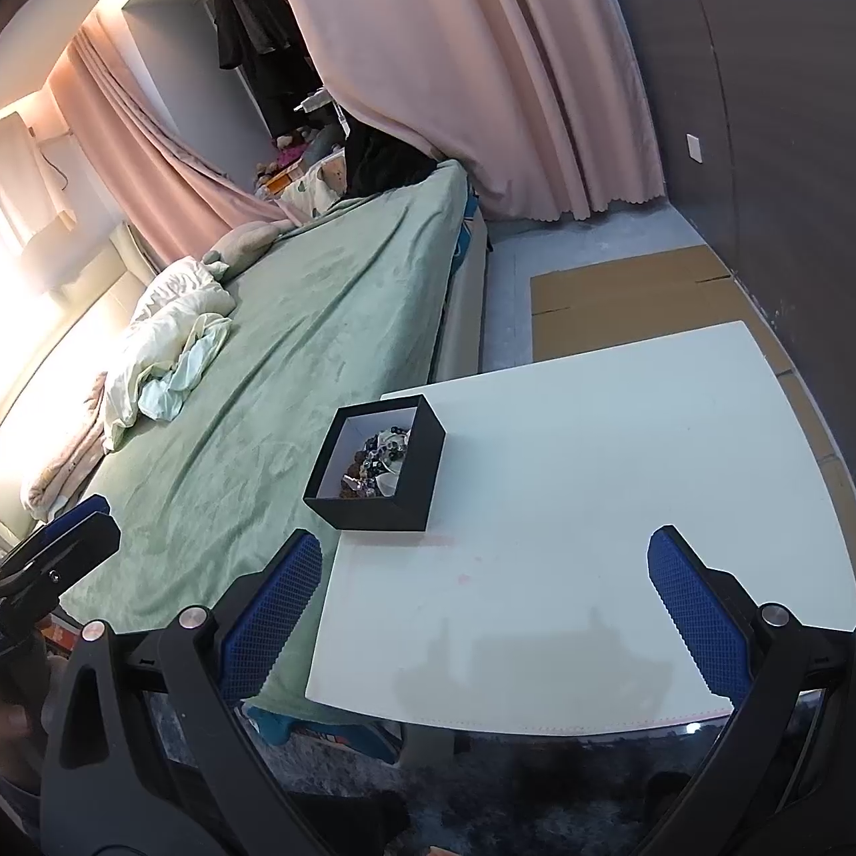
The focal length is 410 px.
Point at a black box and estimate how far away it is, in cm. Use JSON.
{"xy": [406, 511], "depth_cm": 33.4}
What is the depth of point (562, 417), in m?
0.392
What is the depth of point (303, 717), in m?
0.278
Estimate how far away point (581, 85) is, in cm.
112.4
